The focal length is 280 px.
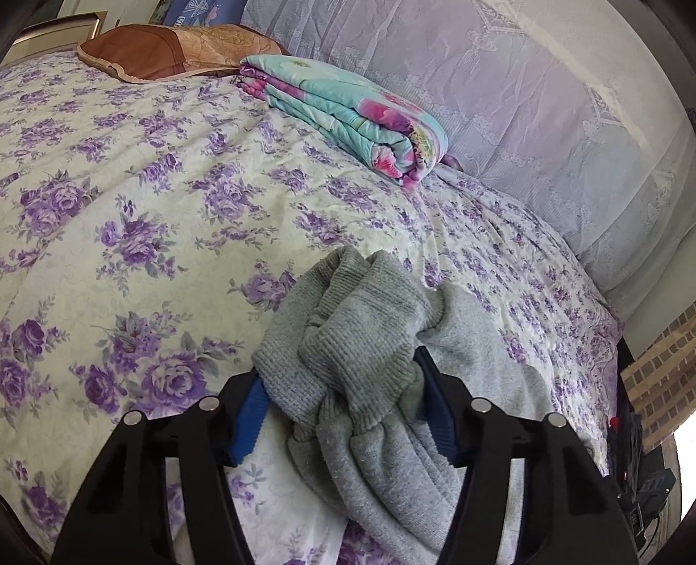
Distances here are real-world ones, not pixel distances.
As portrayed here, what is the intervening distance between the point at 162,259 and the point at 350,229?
17.2 centimetres

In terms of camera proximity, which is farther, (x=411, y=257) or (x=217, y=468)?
(x=411, y=257)

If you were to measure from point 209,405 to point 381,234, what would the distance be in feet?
0.816

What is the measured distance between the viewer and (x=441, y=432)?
0.250ft

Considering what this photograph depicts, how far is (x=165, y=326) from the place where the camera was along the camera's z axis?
0.111 meters

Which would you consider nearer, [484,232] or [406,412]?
[406,412]

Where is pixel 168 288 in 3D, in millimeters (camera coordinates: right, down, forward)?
(-95, 3, 124)

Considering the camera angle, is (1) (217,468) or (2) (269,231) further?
(2) (269,231)

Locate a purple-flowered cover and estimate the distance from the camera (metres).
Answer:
(124, 205), 0.126 metres

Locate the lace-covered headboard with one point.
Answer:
(526, 102)

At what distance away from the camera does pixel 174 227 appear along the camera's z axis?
0.490 ft

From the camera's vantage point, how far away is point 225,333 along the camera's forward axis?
128 mm

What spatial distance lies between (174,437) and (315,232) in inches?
7.71

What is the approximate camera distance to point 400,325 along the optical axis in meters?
0.115

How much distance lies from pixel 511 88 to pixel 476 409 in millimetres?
893

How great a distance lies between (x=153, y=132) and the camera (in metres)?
0.198

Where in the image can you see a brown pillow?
(169, 53)

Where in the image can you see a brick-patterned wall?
[660,383]

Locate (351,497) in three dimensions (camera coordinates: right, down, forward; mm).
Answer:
(2, 86, 85)

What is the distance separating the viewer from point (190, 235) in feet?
0.507

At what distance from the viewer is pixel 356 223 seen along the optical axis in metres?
0.272
